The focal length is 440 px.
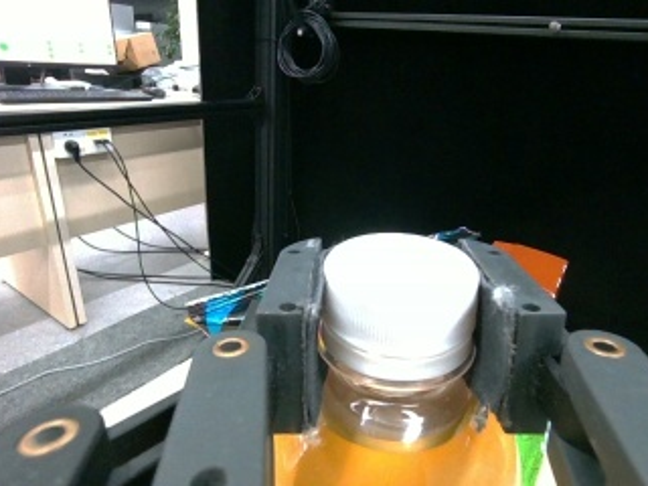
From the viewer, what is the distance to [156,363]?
145.5 cm

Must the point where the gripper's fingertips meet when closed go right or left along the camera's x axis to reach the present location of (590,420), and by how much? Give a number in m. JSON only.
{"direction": "right", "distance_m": 0.017}

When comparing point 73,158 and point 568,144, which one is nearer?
point 568,144

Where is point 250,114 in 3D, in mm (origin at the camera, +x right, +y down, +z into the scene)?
(-212, -374, 1291)

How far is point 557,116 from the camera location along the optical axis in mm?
971

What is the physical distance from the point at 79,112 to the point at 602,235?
46.32 inches

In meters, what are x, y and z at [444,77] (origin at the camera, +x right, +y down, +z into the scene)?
(0.307, -0.419, 1.093)

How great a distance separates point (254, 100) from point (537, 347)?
1.308 m

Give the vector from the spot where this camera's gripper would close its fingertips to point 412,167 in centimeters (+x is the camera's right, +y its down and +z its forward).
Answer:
(23.0, -21.9, 110.3)

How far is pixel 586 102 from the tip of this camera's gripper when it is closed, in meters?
1.046

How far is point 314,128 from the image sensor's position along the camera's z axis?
53.24 inches

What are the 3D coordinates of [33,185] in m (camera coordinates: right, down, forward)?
(-0.845, -0.169, 1.330)

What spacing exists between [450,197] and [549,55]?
1.338ft

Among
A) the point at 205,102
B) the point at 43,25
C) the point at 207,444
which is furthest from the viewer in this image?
the point at 43,25

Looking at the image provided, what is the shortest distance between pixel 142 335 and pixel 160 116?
83.4 centimetres

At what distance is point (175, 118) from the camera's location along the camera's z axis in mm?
1093

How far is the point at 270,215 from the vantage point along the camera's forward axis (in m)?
1.445

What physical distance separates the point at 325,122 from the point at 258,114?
0.202 m

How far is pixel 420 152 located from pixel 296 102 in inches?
16.81

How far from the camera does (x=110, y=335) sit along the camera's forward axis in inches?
61.08

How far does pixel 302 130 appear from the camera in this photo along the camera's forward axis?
4.524 ft

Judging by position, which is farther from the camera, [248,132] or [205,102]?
[248,132]

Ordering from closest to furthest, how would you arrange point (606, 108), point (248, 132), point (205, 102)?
1. point (606, 108)
2. point (205, 102)
3. point (248, 132)

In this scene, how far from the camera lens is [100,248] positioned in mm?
2129

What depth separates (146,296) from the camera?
177.9cm

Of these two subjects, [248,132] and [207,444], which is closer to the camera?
[207,444]

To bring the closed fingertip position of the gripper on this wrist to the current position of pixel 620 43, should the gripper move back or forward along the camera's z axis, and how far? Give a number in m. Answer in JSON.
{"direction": "forward", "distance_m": 0.755}
